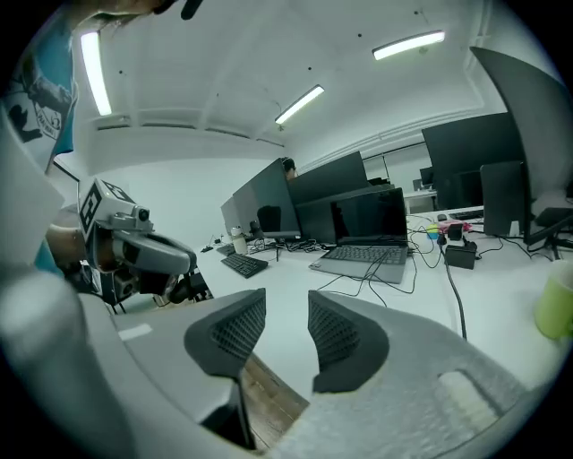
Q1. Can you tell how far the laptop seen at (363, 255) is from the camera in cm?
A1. 45.2

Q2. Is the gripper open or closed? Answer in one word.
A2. Open

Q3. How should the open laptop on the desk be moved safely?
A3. Clear the cables around it first, then lift it by its base rather than by the screen.

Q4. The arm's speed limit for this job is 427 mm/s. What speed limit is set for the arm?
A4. 427 mm/s

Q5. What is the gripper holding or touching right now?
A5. The gripper isn't holding anything between its jaws.

